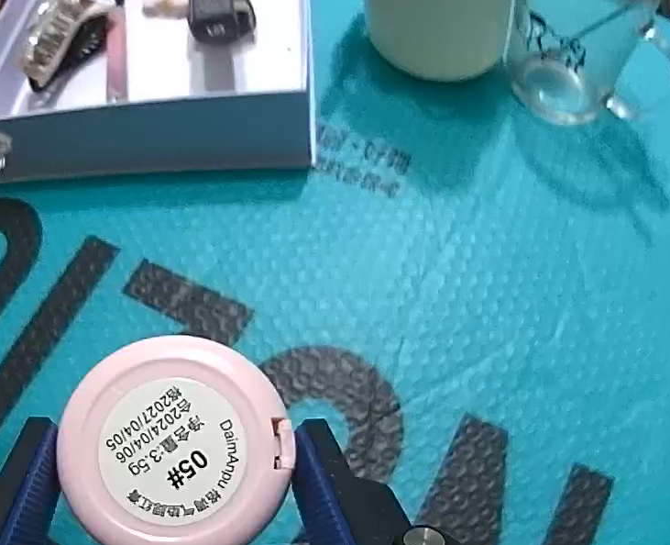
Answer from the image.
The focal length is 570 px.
Q: What is the depth value of the pink compact at (176, 463)?
A: About 101 mm.
Q: For this image, determine the depth of pixel (140, 524).
A: Maybe 95 mm.
Q: Can you tell how far pixel (284, 101) is from the camera?
A: It's 276 mm away.
Q: How far does pixel (57, 227) lie from the point of view of this shot?
A: Estimated at 301 mm.
